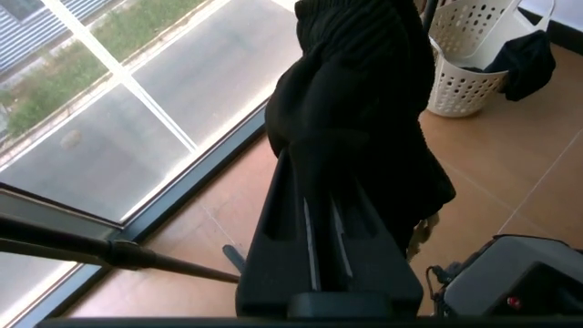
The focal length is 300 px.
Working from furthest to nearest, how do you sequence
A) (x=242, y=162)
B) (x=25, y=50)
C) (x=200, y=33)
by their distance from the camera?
1. (x=242, y=162)
2. (x=200, y=33)
3. (x=25, y=50)

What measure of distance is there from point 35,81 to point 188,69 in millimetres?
426

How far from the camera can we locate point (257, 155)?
1347mm

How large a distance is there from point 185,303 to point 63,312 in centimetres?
53.2

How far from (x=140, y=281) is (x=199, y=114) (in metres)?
0.73

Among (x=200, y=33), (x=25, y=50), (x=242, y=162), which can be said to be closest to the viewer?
(x=25, y=50)

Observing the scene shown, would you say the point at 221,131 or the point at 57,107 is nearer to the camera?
the point at 57,107

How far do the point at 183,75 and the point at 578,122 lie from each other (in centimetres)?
150.3

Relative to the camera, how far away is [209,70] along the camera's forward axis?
1.10 meters

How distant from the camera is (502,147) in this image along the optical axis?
1145 mm

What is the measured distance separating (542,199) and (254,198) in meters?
1.07

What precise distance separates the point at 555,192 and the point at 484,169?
235 millimetres

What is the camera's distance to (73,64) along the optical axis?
2.543 feet

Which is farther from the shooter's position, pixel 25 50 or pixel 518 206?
pixel 518 206

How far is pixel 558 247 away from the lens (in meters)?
0.79

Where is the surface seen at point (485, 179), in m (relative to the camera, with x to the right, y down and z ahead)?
(0.747, 0.059, 1.107)

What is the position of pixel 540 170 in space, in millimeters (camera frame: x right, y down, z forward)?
(935, 27, 1082)

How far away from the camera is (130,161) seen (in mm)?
1110

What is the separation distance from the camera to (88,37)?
2.500 ft

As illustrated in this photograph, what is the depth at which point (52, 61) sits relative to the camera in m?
0.74

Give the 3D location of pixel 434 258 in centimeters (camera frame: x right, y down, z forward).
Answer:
(51.6, 33.4, 103.3)

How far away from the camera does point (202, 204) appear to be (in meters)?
1.30

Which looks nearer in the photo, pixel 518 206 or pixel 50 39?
pixel 50 39
